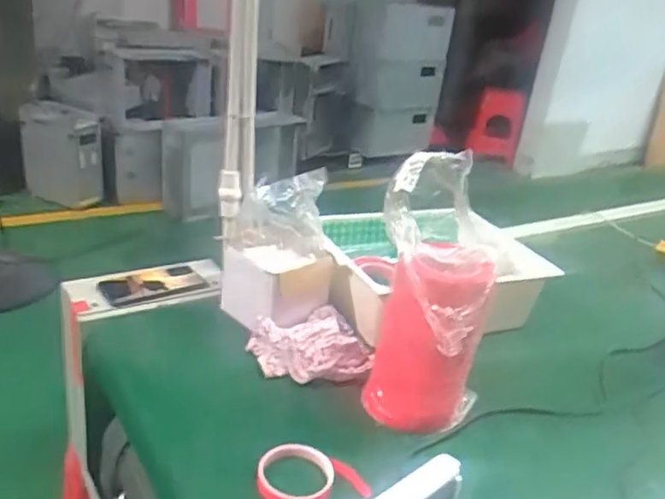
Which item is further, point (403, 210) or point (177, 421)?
point (177, 421)

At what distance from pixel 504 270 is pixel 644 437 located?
0.324 meters

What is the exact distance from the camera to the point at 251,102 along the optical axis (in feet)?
3.388

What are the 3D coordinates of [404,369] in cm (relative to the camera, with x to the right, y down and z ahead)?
(9.6, 15.9, 84.7)

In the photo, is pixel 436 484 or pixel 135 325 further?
pixel 135 325

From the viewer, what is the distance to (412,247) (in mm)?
763

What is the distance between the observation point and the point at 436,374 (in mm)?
827

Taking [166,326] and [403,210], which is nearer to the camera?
[403,210]

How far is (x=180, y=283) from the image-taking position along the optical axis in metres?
1.074

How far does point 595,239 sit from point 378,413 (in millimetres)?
868

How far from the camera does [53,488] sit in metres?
1.620

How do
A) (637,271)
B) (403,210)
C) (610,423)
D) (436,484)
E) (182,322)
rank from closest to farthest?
(436,484), (403,210), (610,423), (182,322), (637,271)

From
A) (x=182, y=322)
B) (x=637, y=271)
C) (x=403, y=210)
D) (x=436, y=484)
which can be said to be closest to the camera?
(x=436, y=484)

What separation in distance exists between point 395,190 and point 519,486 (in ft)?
1.221

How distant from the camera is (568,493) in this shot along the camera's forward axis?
2.485 ft

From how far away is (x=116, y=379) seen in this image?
97.3 centimetres

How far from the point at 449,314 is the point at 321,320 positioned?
282mm

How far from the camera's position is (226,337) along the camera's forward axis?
976 mm

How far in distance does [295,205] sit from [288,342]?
0.694ft

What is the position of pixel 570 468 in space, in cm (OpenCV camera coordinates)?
(29.6, 27.3, 79.5)

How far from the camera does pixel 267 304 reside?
1.025 m

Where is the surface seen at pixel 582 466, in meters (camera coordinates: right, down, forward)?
(0.315, 0.274, 0.806)

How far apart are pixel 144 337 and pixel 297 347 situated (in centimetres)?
25.0
